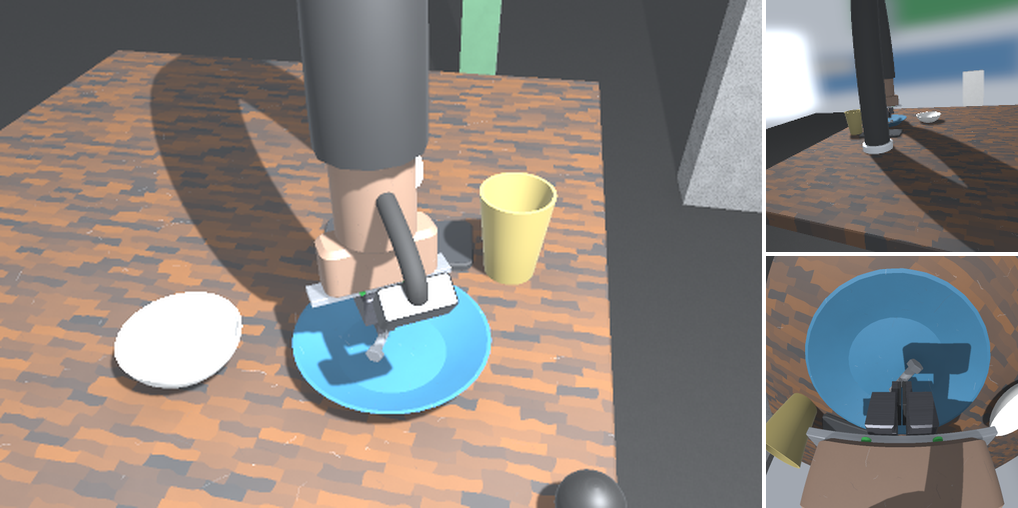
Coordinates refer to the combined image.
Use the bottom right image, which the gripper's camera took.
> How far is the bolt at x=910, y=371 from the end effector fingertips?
It's 2.0 cm.
